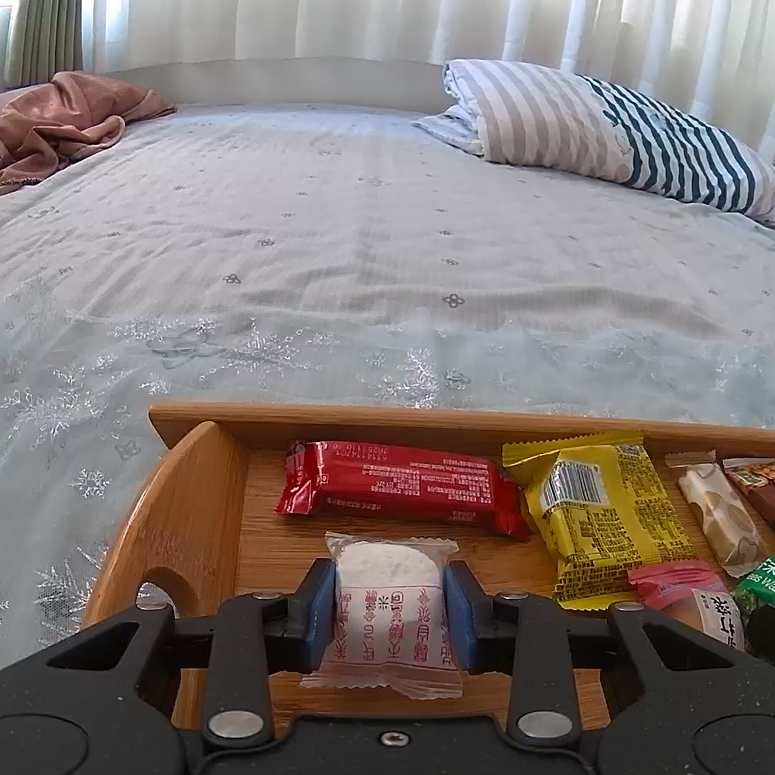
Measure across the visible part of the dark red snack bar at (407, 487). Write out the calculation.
Actual size: about 9.3 cm
Edge pixels: (286, 473), (519, 500)
Apparent size = sqrt((519 - 286)^2 + (500 - 473)^2) = 235 px
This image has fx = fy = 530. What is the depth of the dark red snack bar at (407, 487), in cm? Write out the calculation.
Distance from the camera = focal length * actual size / apparent size = 530 * 9.3 / 235 = 21.0 cm
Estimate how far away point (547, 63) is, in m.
1.099
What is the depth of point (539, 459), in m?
0.204
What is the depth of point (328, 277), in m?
0.358
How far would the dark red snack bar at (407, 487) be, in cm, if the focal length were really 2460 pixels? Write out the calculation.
Distance from the camera = focal length * actual size / apparent size = 2460 * 9.3 / 235 = 97.4 cm
